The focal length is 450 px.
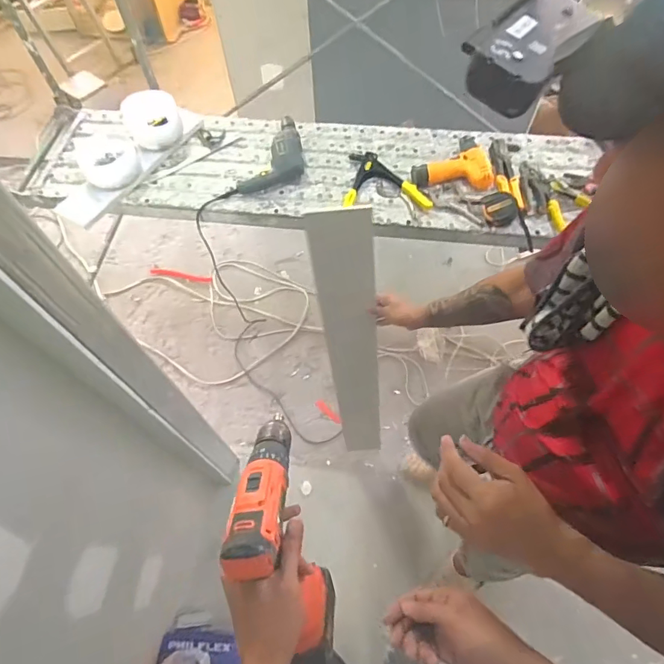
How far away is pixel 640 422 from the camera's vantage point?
1.398 feet

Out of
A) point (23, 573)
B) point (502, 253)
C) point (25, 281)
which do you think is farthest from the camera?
point (502, 253)

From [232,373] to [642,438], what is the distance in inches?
63.87

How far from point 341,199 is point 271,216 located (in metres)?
0.183

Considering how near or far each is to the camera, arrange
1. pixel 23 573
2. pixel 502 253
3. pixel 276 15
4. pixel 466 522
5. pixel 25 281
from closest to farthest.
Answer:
pixel 466 522
pixel 25 281
pixel 23 573
pixel 276 15
pixel 502 253

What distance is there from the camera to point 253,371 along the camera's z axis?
1.747 metres

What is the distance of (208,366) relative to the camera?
184.5 cm

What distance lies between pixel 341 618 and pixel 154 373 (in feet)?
3.205

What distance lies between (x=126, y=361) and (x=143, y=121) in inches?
29.39

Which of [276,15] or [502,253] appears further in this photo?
[502,253]

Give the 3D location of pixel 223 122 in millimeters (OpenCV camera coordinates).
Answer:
(-313, -602, 1289)

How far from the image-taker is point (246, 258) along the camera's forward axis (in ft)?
6.695

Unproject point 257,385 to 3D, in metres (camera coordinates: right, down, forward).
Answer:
(-0.293, 0.210, 1.737)

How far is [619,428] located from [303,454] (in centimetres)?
127.1

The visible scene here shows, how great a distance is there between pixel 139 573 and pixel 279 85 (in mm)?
1771

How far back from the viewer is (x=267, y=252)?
2.169 meters

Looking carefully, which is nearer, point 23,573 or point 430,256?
point 23,573

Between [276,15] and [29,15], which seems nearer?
[276,15]

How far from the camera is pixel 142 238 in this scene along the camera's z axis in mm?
2070

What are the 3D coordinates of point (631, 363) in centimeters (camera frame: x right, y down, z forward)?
(28.1, 3.0, 42.5)

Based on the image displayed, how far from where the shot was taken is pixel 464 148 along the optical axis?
3.930 feet

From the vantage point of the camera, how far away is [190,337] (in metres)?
1.856

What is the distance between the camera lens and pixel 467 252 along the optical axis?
1.993m
